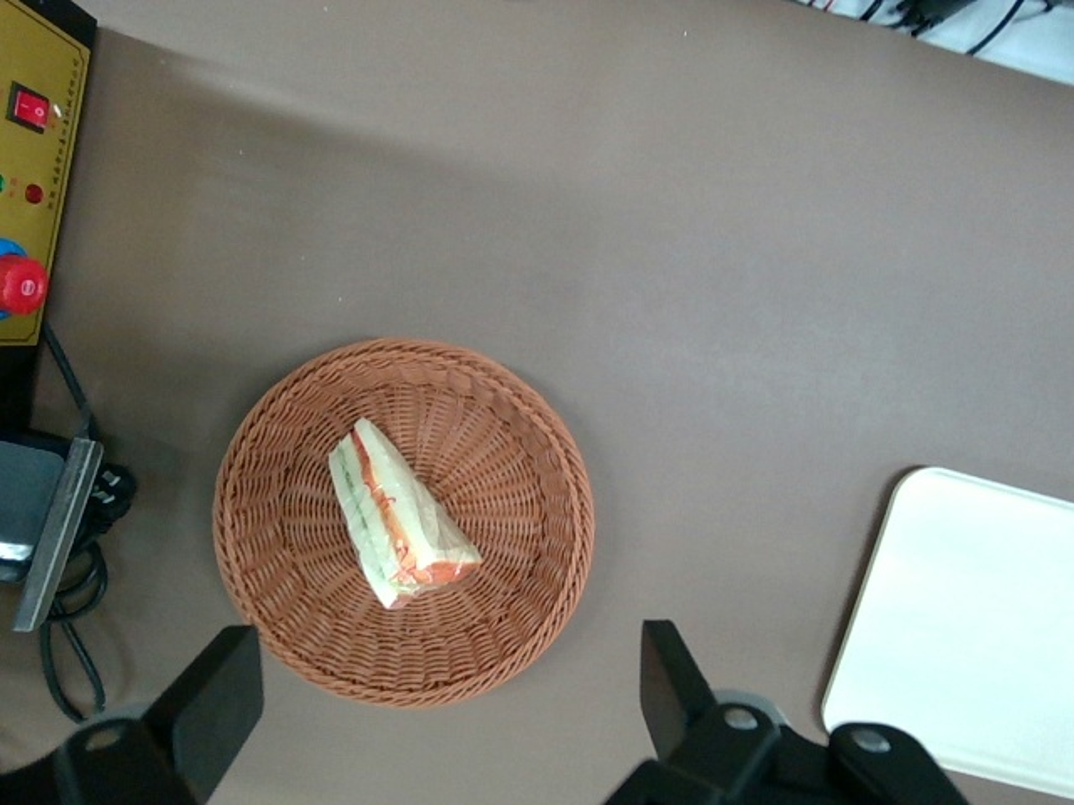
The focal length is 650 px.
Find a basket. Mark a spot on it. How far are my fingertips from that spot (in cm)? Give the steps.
Where the fingertips would meet: pixel (493, 619), depth ≈ 16.3 cm
Basket: pixel (505, 623), depth ≈ 54.5 cm
Ahead = object depth - fingertip depth = 54.5 - 16.3 = 38.2 cm
Right of the fingertips ≈ -1.8 cm
Down from the fingertips ≈ 12.5 cm
Distance = sqrt(ahead^2 + right^2 + down^2) = sqrt(38.2^2 + (-1.8)^2 + 12.5^2) = 40.2 cm
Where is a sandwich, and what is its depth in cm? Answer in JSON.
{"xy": [398, 515], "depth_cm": 45.2}
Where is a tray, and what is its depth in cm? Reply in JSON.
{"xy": [974, 638], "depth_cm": 58.6}
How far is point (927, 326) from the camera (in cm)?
55.6
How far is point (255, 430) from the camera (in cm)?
48.9
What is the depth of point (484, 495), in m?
0.536
